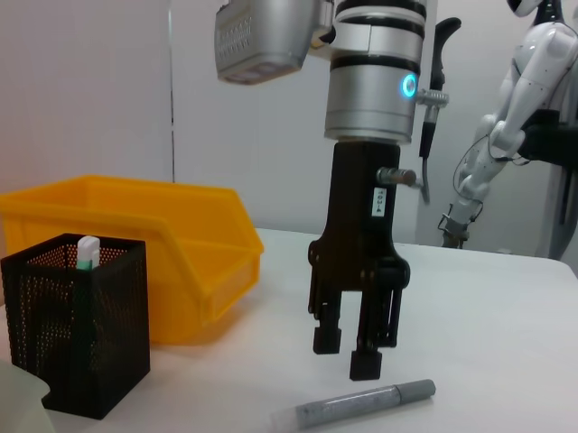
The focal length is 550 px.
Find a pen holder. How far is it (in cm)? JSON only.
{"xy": [79, 322], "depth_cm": 37.1}
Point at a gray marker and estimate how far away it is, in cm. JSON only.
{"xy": [316, 414], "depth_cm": 38.5}
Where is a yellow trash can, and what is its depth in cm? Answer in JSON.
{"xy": [197, 230], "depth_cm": 59.2}
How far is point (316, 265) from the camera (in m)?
0.358
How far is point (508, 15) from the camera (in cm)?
233.6
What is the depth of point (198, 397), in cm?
42.1
